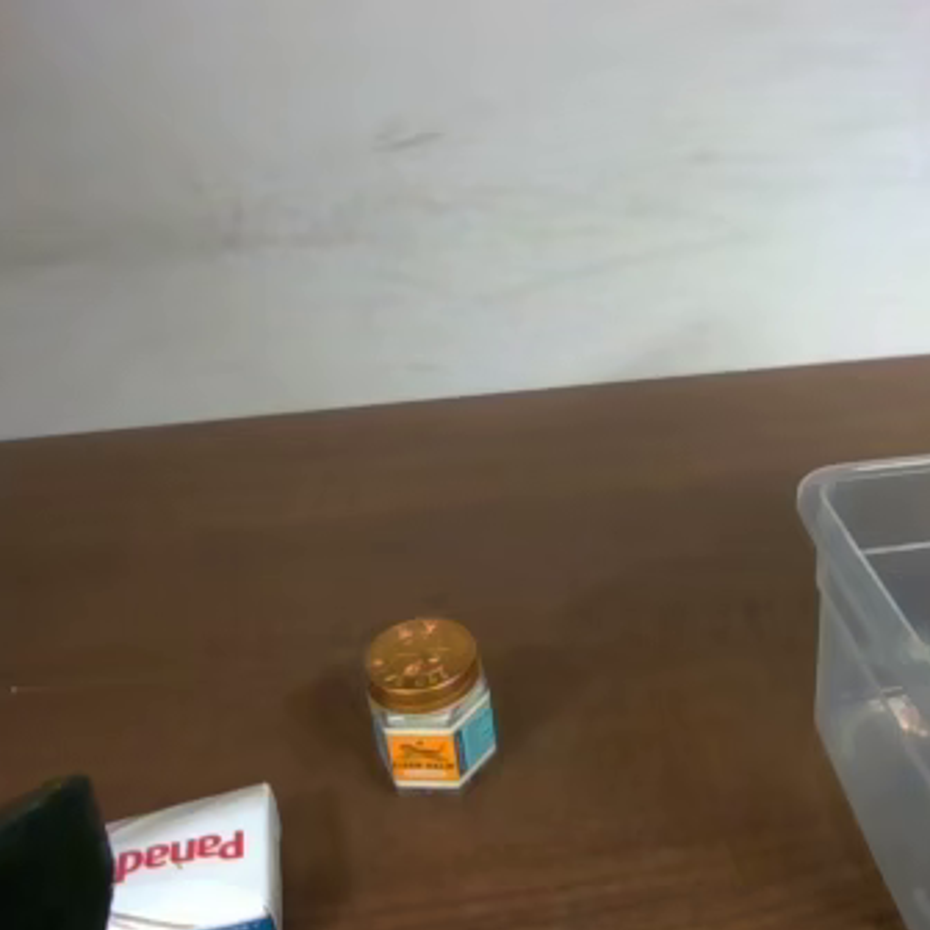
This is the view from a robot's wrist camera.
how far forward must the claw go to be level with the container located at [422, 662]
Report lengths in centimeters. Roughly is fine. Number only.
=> 18
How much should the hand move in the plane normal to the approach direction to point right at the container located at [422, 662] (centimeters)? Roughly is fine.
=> left 4, down 11
